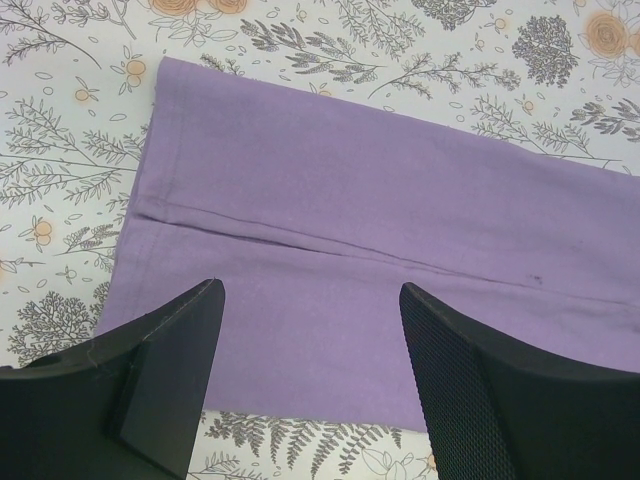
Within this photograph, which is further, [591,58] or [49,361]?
[591,58]

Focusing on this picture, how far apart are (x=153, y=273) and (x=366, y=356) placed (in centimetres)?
16.3

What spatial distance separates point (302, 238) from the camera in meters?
0.287

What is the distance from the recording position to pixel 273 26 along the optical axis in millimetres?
295

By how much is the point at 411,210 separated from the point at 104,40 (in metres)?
0.256

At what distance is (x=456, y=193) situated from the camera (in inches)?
11.83

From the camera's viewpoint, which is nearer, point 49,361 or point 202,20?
point 49,361

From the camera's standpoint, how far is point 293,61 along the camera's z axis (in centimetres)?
29.5

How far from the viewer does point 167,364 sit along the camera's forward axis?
9.6 cm

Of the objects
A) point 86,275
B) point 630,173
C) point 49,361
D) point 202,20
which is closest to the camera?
point 49,361

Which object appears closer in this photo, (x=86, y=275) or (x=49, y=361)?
(x=49, y=361)

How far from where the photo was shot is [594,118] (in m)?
0.325

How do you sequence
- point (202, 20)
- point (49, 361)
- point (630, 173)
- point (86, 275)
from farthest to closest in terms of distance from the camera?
1. point (630, 173)
2. point (202, 20)
3. point (86, 275)
4. point (49, 361)

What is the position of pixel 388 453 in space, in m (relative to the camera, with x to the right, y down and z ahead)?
(0.056, 0.154, 0.285)

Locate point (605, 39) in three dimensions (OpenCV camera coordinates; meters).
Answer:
(0.251, -0.174, 0.331)

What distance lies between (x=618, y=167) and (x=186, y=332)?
0.374 meters

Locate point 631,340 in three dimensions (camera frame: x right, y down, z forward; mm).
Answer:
(256, 78, 310)

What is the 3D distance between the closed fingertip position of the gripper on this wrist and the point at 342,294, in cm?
14.1

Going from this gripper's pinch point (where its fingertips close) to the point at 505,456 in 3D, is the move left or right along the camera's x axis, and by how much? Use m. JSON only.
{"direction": "right", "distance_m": 0.036}

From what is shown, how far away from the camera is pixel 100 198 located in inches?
10.69

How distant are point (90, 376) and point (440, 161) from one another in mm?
287

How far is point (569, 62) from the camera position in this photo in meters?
0.325

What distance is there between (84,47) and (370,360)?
12.03 inches

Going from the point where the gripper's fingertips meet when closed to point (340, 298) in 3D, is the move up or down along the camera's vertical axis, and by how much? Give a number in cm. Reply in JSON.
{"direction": "down", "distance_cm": 2.2}

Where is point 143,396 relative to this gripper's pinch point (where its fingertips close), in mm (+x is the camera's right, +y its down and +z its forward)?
(-35, 15, -66)

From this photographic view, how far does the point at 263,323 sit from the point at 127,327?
0.186 metres

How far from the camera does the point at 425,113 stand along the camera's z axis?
30.6 cm
